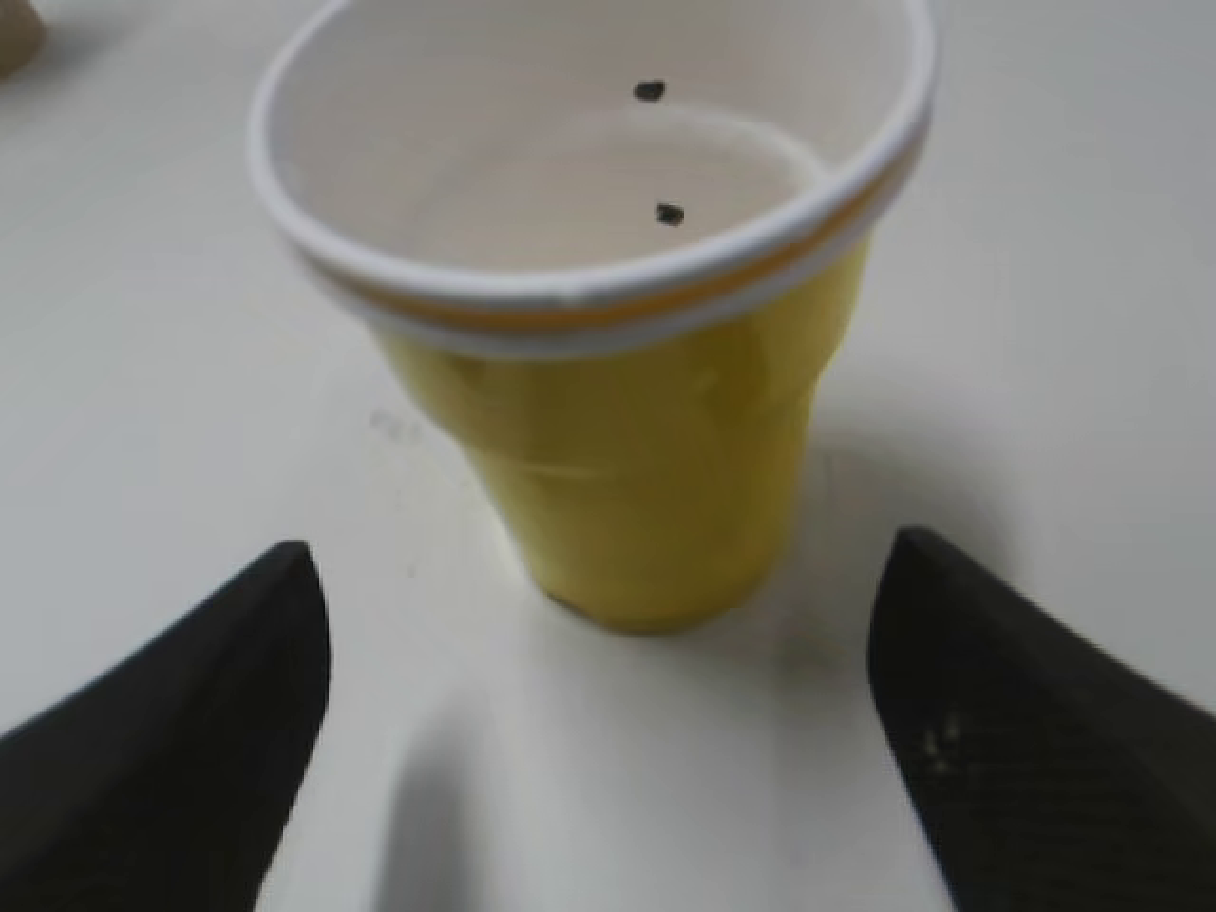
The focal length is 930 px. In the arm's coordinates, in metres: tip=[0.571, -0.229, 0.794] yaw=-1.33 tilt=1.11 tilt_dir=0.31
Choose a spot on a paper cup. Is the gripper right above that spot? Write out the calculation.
Paper cup: at (599, 323)
Where the gripper would land: (602, 617)
Gap right in the picture ≈ 0.006 m
Gap up in the picture ≈ 0.001 m
Picture right, in the arm's axes = (cos(yaw), sin(yaw)) = (cos(-1.33), sin(-1.33)) = (0.238, -0.971)
Picture up, in the arm's axes = (-sin(yaw), cos(yaw)) = (0.971, 0.238)
Move = gap right × picture right + gap up × picture up = 0.006 × (0.238, -0.971) + 0.001 × (0.971, 0.238) = (0.002, -0.006) m
Target = tip + move = (0.571, -0.229) + (0.002, -0.006) = (0.573, -0.235) m
Distance to move = √(0.002² + (-0.006)²) = 0.006 m
Lined up (within 0.02 m)? 0.006 < 0.02, so yes
